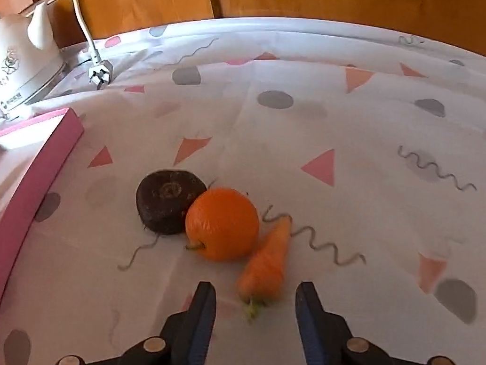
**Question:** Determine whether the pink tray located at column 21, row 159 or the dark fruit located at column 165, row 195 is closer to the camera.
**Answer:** dark fruit

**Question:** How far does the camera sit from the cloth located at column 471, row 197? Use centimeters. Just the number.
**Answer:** 16.1

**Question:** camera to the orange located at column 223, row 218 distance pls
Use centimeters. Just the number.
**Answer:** 13.9

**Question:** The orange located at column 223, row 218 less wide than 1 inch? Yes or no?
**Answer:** No

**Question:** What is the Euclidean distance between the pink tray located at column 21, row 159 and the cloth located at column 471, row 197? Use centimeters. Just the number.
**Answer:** 42.5

